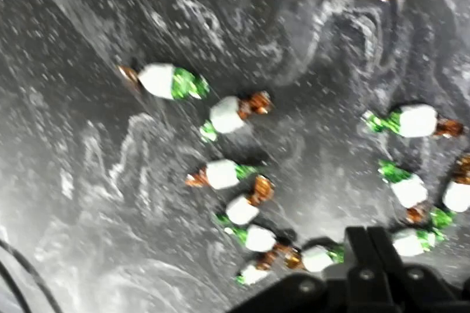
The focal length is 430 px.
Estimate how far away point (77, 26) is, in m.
0.296
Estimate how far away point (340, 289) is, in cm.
12.8
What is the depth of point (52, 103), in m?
0.332
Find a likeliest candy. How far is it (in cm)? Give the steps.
Pixel: (232, 109)
Opposite edges: (225, 97), (241, 127)
Size in pixels = √((241 − 225)² + (127 − 97)²) = 34 px
Real size ≈ 2.3 cm
Distance from the camera = focal length × real size ÷ size in pixels = 430 × 2.3 ÷ 34 = 29.1 cm
